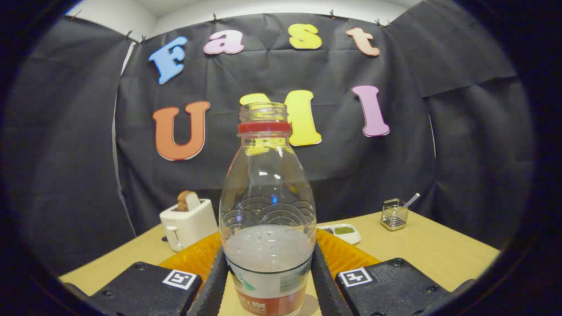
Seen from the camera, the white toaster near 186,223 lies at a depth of 0.45 metres.
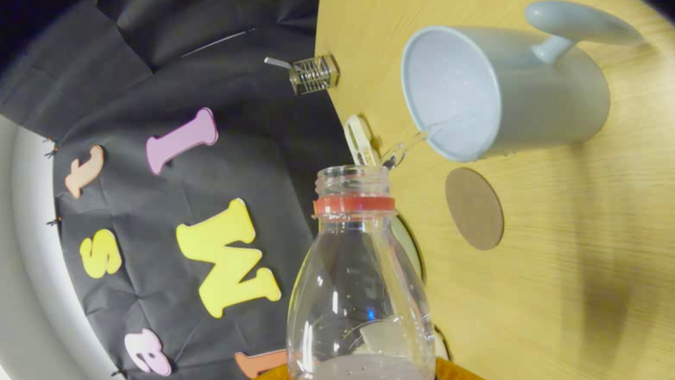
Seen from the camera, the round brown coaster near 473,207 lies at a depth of 0.24 metres.
